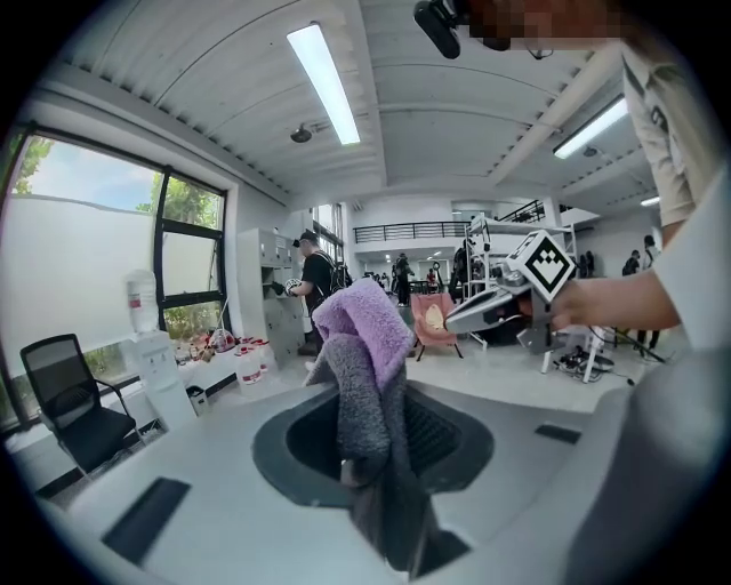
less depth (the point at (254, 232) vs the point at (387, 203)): The point at (254, 232).
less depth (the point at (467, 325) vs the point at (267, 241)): The point at (467, 325).
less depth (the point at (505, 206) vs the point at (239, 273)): The point at (239, 273).
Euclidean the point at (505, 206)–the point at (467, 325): 9.63 m.
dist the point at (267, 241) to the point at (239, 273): 0.58 m.
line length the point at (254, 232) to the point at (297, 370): 1.90 m.
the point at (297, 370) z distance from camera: 2.12 m.
